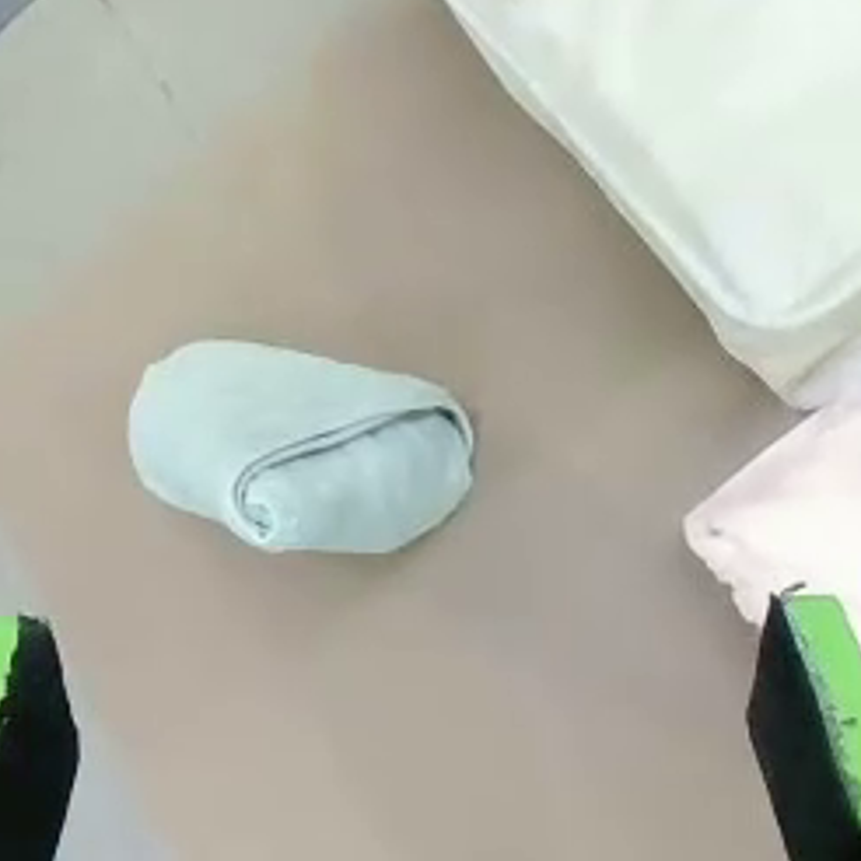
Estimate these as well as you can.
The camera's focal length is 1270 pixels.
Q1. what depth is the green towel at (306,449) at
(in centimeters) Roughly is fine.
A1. 53 centimeters

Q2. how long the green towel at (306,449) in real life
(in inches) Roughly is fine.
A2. 7 inches

